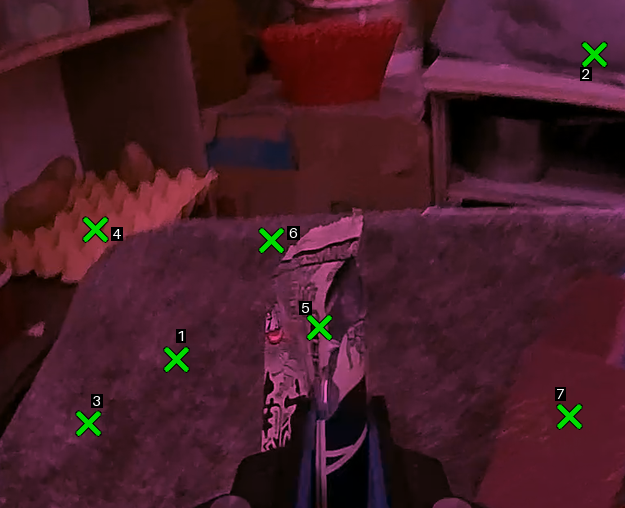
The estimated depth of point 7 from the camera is nineteen centimetres.
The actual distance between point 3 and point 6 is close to twenty-one centimetres.
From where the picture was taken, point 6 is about forty-one centimetres away.
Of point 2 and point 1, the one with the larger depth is point 2.
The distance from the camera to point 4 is sixty-five centimetres.
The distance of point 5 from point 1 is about twenty-two centimetres.
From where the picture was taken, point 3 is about twenty-seven centimetres away.
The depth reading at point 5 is twelve centimetres.
